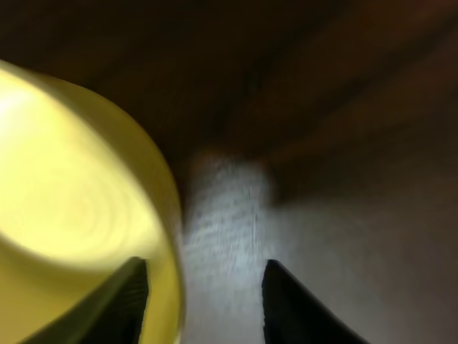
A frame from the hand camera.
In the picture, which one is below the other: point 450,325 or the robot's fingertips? Point 450,325
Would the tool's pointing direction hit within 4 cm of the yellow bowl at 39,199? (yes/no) No
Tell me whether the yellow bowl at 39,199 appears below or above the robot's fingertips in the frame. Above
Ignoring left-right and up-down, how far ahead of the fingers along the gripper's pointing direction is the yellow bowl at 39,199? 0.03 m
